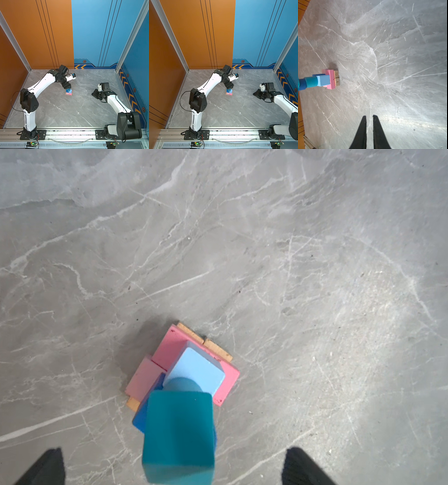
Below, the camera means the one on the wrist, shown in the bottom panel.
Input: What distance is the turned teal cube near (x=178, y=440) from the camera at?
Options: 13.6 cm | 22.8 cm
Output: 13.6 cm
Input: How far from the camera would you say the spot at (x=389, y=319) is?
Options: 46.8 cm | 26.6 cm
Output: 26.6 cm
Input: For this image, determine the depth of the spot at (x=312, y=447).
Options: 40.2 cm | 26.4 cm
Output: 26.4 cm
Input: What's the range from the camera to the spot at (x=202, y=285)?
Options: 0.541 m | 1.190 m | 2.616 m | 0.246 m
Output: 0.246 m
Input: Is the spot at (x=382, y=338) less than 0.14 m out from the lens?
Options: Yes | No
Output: No
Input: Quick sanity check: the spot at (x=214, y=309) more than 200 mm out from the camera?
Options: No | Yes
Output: Yes
